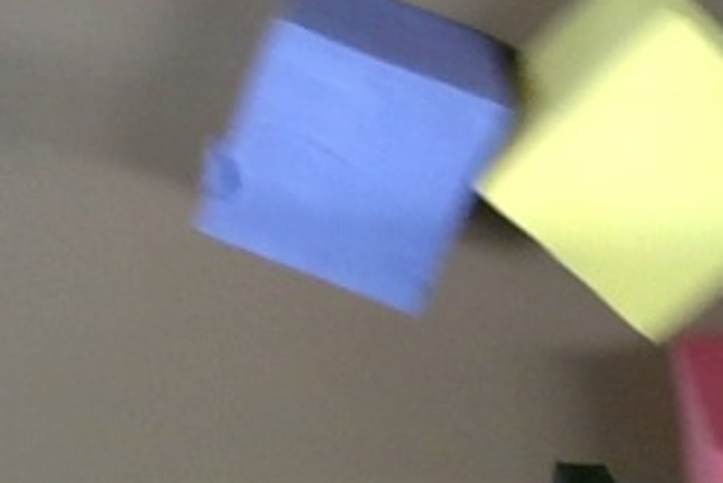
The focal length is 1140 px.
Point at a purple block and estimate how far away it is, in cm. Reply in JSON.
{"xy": [376, 112], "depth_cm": 27.4}
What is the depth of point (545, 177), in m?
0.276
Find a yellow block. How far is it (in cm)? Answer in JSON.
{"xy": [662, 165], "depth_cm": 27.1}
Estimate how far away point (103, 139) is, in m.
0.350
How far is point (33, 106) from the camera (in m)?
0.349
